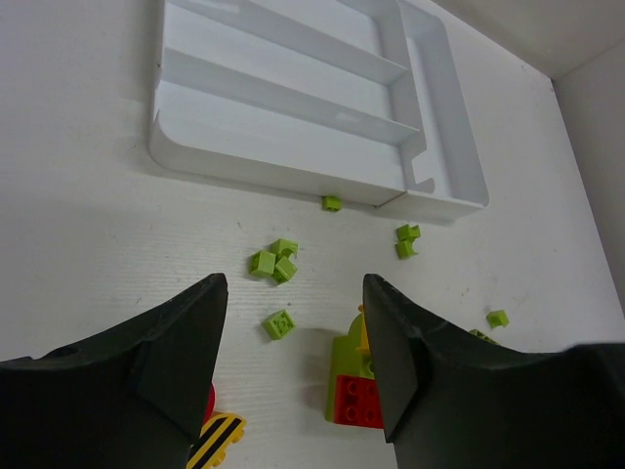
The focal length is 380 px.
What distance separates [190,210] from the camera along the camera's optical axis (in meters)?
0.28

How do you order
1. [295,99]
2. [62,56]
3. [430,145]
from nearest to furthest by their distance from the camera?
[62,56], [295,99], [430,145]

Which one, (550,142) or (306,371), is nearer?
(306,371)

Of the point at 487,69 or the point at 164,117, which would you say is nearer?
the point at 164,117

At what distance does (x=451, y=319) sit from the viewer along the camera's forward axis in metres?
0.40

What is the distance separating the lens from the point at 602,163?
72.4cm

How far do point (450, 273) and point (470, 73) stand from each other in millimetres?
353

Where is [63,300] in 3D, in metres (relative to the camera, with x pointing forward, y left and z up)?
(0.221, 0.147, -0.035)

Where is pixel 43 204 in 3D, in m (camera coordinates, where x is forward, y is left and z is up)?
(0.230, 0.165, 0.021)

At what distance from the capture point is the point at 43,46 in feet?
0.84

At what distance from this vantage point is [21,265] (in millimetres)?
215

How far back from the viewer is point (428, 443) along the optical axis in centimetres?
7.6

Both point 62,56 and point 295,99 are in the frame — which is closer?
point 62,56

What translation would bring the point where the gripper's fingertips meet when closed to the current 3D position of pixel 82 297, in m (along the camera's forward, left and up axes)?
(0.077, 0.133, -0.018)

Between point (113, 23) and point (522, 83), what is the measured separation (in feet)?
2.24

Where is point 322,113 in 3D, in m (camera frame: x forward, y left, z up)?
(0.357, -0.008, 0.118)

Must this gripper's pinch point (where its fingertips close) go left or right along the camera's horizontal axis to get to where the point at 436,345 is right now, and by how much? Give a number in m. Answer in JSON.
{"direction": "right", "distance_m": 0.031}

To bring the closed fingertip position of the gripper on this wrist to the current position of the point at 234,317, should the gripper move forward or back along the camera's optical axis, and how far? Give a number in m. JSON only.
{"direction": "forward", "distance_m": 0.124}

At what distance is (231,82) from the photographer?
0.31 metres

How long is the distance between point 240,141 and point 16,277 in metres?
0.18

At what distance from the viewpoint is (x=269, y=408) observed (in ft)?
0.88

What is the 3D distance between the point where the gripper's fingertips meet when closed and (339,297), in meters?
0.18

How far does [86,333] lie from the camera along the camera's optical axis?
22.3 centimetres

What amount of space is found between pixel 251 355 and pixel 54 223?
0.15 metres

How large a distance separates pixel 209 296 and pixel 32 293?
0.512 feet

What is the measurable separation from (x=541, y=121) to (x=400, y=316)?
2.450 ft

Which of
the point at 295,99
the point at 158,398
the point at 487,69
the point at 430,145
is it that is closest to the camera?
the point at 158,398
